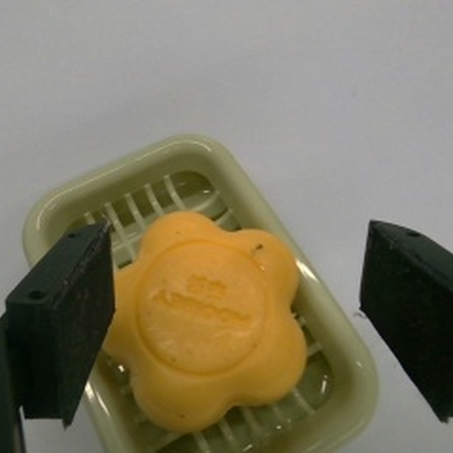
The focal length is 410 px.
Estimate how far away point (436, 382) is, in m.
0.07
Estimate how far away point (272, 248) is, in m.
0.12
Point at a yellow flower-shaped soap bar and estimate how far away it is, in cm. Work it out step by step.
Location: (206, 338)
Endpoints: (190, 215), (213, 421)
Size in pixels = sqrt((213 - 190)**2 + (421 - 215)**2) = 207 px
Real size ~ 6.0 cm
Depth = focal length * real size / size in pixels = 410 * 6.0 / 207 = 11.9 cm
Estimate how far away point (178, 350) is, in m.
0.11
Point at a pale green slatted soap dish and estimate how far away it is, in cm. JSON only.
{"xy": [184, 174], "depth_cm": 16.9}
